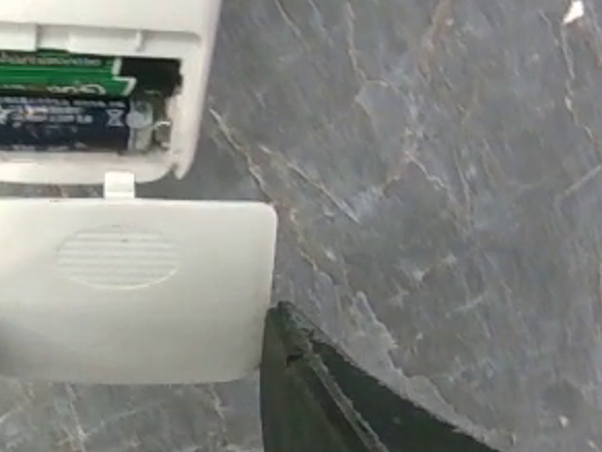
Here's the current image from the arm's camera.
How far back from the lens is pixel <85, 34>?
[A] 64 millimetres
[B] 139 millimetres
B
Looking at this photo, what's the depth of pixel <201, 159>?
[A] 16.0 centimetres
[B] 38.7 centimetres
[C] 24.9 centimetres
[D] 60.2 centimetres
C
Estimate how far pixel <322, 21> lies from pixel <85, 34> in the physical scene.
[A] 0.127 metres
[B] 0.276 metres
A
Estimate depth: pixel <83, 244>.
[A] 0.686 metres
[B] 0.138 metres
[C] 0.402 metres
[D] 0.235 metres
B
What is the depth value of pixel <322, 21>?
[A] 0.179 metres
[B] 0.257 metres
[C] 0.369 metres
B
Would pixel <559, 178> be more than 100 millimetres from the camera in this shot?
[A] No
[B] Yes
B
